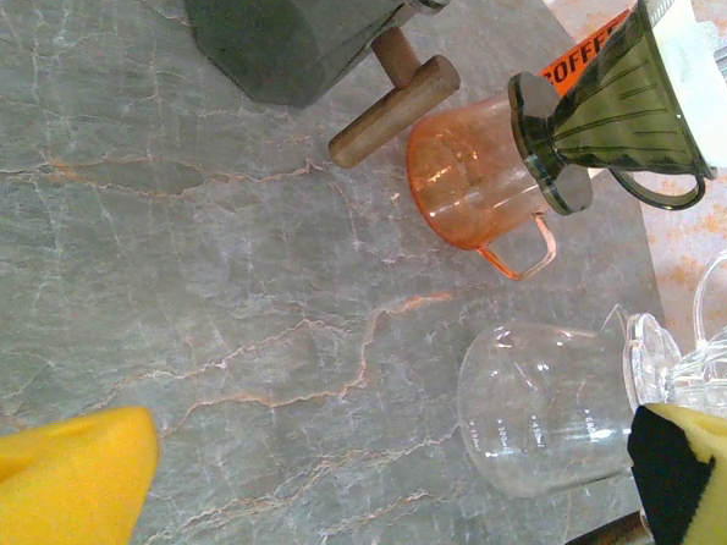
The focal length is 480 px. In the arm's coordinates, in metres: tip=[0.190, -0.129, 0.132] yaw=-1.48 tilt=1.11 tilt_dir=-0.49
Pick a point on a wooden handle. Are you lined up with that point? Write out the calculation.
Wooden handle: at (394, 110)
Spot straight below the gripper: (140, 441)
Error right in the picture ≈ 0.068 m
Error up in the picture ≈ 0.150 m
Picture right, in the arm's axes = (cos(yaw), sin(yaw)) = (cos(-1.48), sin(-1.48)) = (0.091, -0.996)
Picture up, in the arm's axes = (-sin(yaw), cos(yaw)) = (0.996, 0.091)
Move = error right × picture right + error up × picture up = 0.068 × (0.091, -0.996) + 0.150 × (0.996, 0.091) = (0.156, -0.054) m
Target = tip + move = (0.190, -0.129) + (0.156, -0.054) = (0.346, -0.183) m
Length of the move = √(0.156² + (-0.054)²) = 0.165 m
Lined up (within 0.02 m)? 0.165 ≥ 0.02, so no
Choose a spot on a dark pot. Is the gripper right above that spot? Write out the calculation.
Dark pot: at (287, 21)
Spot straight below the gripper: (140, 441)
Error right in the picture ≈ 0.013 m
Error up in the picture ≈ 0.179 m
Picture right, in the arm's axes = (cos(yaw), sin(yaw)) = (cos(-1.48), sin(-1.48)) = (0.091, -0.996)
Picture up, in the arm's axes = (-sin(yaw), cos(yaw)) = (0.996, 0.091)
Move = error right × picture right + error up × picture up = 0.013 × (0.091, -0.996) + 0.179 × (0.996, 0.091) = (0.179, 0.003) m
Target = tip + move = (0.190, -0.129) + (0.179, 0.003) = (0.369, -0.126) m
Length of the move = √(0.179² + 0.003²) = 0.179 m
Lined up (within 0.02 m)? 0.179 ≥ 0.02, so no
